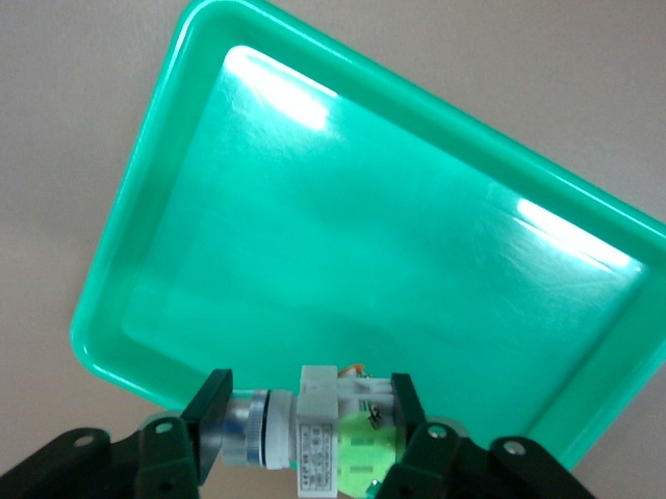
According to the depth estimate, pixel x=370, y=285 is 0.268 metres from the camera.
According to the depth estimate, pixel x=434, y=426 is 0.116 metres from the camera.
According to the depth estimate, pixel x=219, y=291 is 0.275 metres from the camera.
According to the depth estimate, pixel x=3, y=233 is 0.270 metres from the camera.
